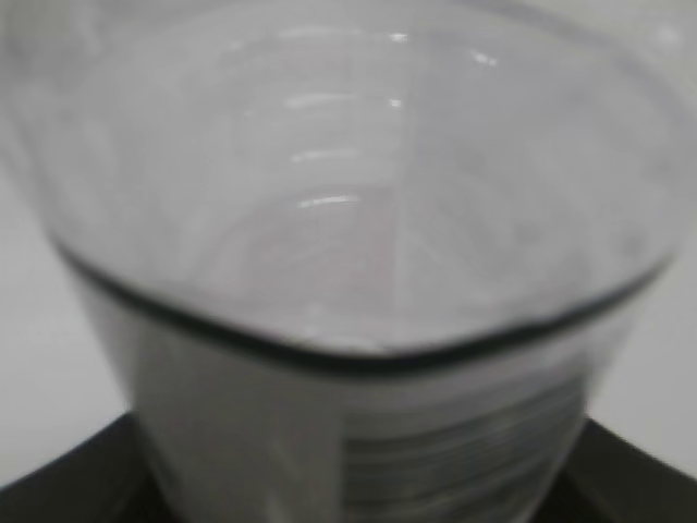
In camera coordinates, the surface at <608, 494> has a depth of 6 centimetres.
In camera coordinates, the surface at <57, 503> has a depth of 6 centimetres.
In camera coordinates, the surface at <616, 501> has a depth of 6 centimetres.
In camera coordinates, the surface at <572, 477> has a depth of 7 centimetres.
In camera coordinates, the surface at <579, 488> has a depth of 6 centimetres.
